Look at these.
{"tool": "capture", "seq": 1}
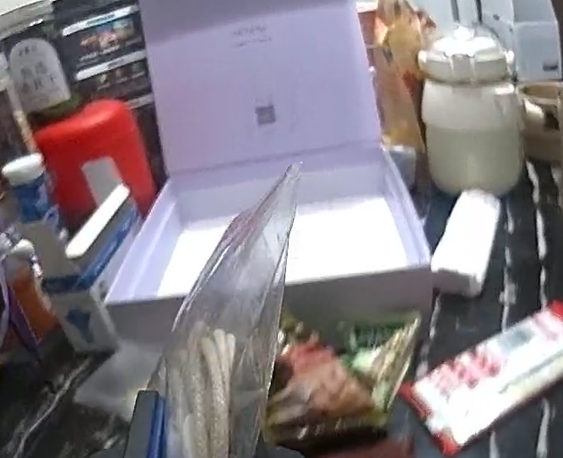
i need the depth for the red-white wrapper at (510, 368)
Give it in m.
roughly 0.287 m

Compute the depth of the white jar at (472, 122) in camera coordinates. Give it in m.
roughly 0.442 m

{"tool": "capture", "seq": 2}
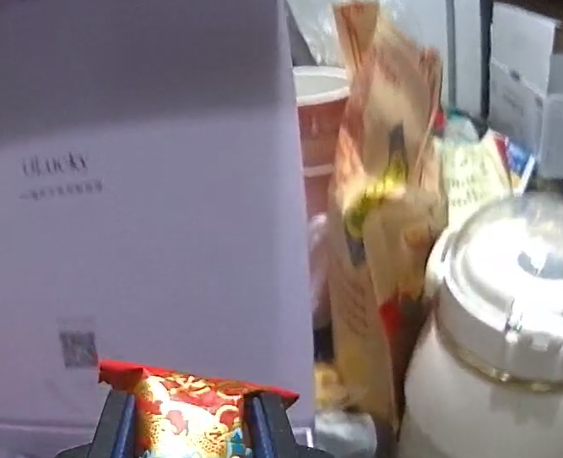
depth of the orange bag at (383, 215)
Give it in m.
roughly 0.207 m

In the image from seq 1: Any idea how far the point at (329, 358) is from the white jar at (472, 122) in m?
roughly 0.278 m

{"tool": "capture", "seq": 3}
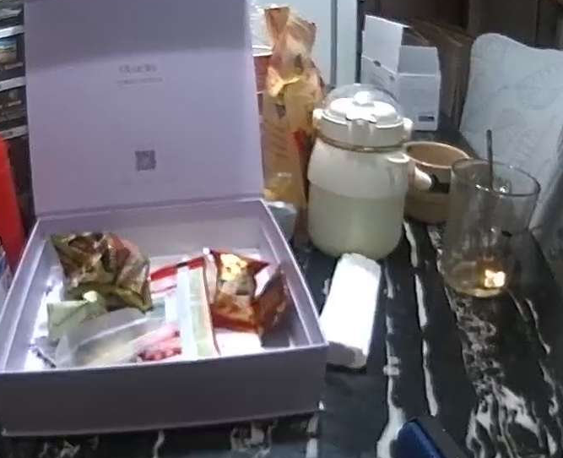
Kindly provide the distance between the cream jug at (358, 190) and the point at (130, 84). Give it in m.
roughly 0.234 m

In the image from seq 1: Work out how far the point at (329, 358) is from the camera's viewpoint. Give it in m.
roughly 0.273 m

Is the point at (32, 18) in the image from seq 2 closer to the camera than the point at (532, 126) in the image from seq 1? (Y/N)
Y

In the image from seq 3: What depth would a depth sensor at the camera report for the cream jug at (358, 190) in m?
roughly 0.464 m

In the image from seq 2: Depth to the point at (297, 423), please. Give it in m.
roughly 0.235 m

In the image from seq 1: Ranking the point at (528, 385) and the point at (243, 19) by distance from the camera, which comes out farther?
the point at (243, 19)

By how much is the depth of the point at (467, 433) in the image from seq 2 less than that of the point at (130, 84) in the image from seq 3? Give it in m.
0.280 m

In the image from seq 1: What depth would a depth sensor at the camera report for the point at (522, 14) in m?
roughly 0.772 m

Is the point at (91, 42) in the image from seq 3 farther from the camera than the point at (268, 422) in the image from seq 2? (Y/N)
Y

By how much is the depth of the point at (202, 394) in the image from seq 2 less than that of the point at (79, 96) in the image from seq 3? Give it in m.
0.344 m

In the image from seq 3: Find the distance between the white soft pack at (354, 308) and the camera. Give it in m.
roughly 0.415 m

